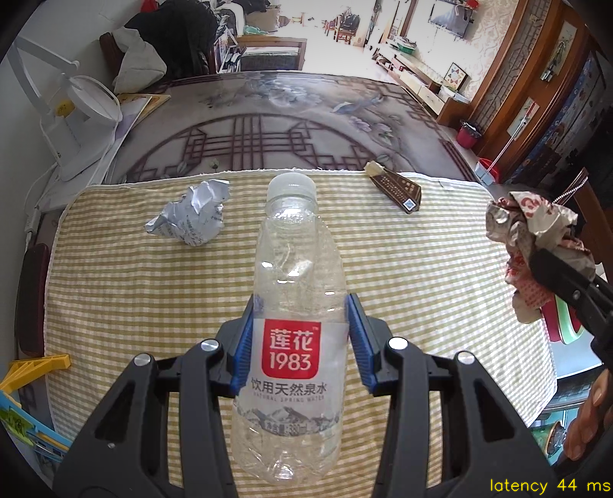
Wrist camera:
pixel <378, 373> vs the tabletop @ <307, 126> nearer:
Pixel <378, 373>
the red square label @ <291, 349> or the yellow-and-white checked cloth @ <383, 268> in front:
The red square label
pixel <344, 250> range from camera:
256 mm
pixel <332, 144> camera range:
348 mm
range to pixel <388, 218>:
287 mm
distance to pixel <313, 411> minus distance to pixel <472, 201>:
-259 mm
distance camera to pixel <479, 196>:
350 mm
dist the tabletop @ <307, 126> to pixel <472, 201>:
321 mm
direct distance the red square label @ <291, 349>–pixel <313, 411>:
30 mm
